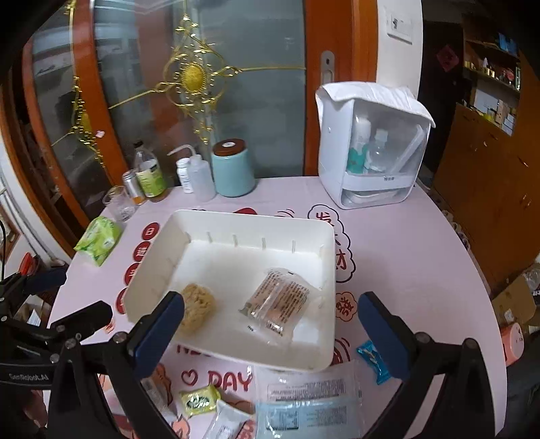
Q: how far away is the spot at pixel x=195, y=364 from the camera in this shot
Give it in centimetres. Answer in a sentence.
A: From the lens, the spot at pixel x=195, y=364 is about 26.3 centimetres away.
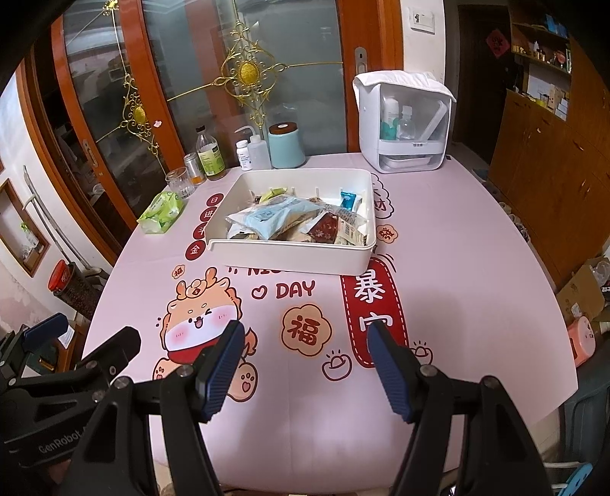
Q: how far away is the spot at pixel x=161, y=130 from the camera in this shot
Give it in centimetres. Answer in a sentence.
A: From the lens, the spot at pixel x=161, y=130 is about 60.8 centimetres away.
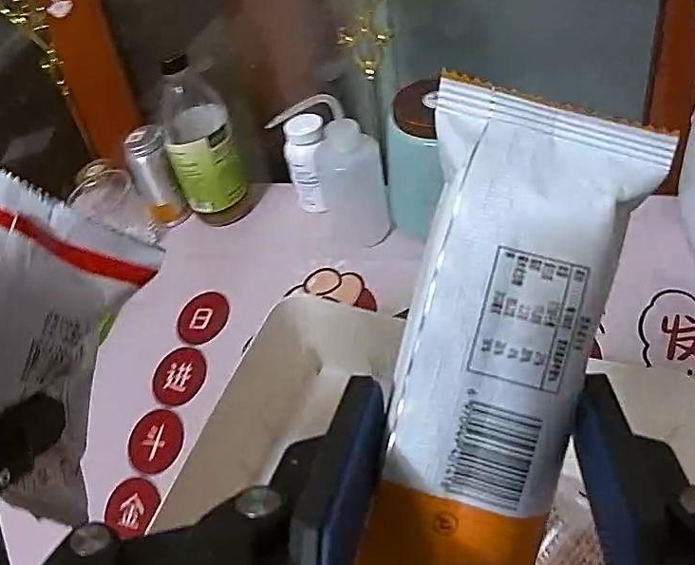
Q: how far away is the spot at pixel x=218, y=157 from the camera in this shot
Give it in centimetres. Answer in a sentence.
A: From the lens, the spot at pixel x=218, y=157 is about 57.4 centimetres away.
